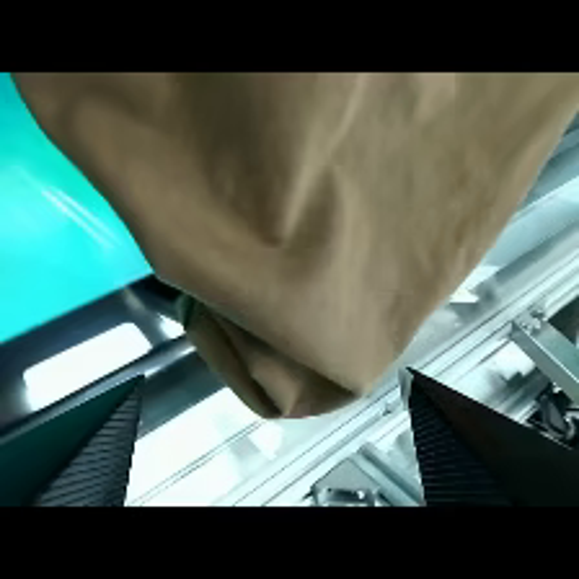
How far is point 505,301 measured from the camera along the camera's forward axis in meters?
0.491

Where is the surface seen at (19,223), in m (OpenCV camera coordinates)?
(-0.098, -0.030, 0.242)

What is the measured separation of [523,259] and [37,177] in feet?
1.307

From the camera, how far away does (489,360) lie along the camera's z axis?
476 millimetres

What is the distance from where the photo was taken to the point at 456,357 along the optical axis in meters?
0.462

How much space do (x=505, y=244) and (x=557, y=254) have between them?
99 mm

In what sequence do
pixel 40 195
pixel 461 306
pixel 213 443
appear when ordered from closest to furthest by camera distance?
pixel 40 195
pixel 213 443
pixel 461 306

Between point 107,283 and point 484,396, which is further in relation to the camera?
point 484,396

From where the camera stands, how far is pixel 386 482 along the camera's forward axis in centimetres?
37.5

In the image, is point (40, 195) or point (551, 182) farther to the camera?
point (551, 182)

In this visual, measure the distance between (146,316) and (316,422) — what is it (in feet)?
0.472

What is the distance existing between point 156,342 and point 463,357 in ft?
0.830

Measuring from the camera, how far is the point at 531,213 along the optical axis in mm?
456

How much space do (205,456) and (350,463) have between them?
104mm

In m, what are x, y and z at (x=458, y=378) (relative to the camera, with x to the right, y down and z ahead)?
(0.139, 0.059, 0.458)

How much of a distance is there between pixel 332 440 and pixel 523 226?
0.215m

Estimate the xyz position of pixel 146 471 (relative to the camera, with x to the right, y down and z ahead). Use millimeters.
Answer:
(-61, 86, 308)

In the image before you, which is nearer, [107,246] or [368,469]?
[107,246]

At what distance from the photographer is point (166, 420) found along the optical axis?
1.008 ft

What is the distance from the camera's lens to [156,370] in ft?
1.026

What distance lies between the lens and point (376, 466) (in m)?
0.384

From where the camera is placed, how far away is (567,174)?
0.475 metres

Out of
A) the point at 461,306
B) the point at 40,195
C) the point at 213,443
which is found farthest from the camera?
the point at 461,306
